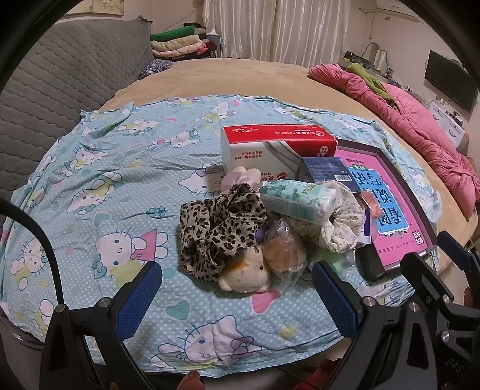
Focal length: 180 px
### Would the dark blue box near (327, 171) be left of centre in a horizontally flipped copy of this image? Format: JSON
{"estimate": "yes"}

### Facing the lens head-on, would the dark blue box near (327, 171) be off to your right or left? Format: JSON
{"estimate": "left"}

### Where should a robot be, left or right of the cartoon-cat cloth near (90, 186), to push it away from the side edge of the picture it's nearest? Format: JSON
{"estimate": "left"}

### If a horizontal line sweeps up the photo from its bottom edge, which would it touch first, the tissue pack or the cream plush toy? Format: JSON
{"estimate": "the cream plush toy"}

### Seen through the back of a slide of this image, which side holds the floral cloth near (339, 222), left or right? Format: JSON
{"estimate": "left"}

